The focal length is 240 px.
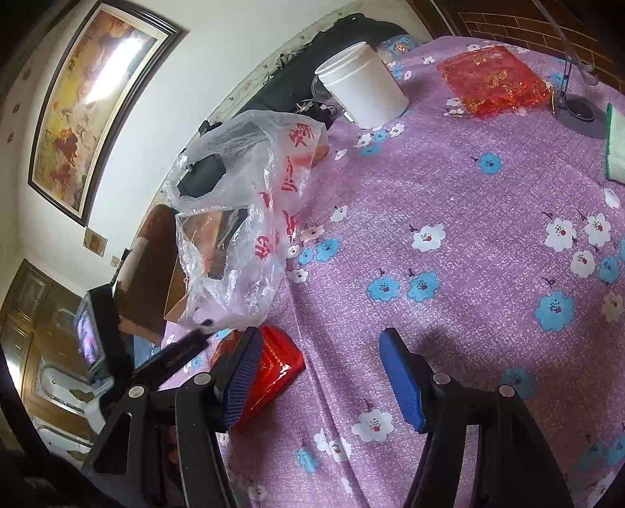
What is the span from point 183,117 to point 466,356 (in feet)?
5.75

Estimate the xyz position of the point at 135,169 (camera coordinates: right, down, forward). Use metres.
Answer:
(-1.372, -0.752, 1.293)

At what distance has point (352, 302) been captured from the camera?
0.18 metres

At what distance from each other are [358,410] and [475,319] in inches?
3.60

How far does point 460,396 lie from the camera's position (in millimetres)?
62

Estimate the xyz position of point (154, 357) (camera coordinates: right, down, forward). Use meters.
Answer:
(-0.123, 0.066, 0.142)

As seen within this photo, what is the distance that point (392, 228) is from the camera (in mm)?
182

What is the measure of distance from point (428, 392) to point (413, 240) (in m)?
0.12

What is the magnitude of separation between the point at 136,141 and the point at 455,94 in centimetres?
186.9

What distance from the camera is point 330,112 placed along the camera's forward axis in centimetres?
37.1

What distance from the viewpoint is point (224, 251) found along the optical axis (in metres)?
0.31

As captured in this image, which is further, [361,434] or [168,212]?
[168,212]

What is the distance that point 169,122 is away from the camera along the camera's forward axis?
3.741 feet

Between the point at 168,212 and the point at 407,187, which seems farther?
the point at 168,212

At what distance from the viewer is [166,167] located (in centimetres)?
137.3

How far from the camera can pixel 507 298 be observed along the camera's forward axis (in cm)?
10.5

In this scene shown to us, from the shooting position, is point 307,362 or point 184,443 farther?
point 307,362

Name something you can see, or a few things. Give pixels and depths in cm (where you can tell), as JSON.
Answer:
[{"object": "purple flowered cloth", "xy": [449, 188], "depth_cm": 16.1}, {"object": "white tub", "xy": [363, 86], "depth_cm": 21.5}, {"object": "plastic bag", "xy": [242, 219]}, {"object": "red packet", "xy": [494, 78]}]
